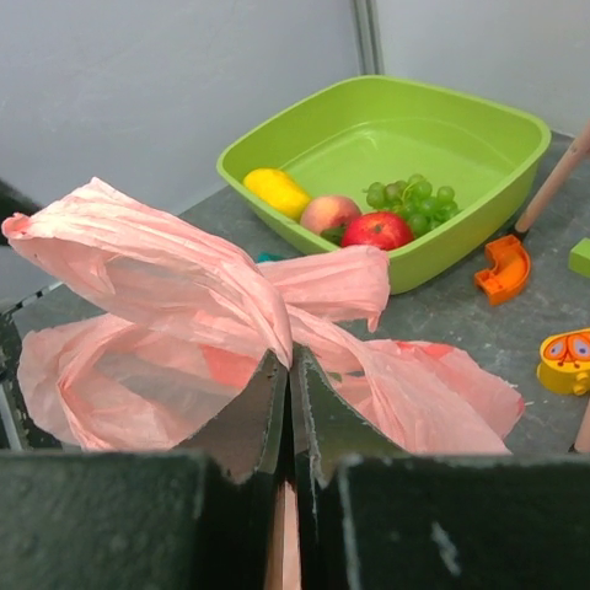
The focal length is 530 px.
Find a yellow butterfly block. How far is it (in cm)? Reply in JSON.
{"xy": [574, 349], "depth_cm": 42.4}
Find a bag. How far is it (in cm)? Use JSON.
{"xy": [180, 282], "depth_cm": 14.9}
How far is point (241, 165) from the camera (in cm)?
70.7
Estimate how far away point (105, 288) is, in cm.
15.3
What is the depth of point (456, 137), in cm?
65.9
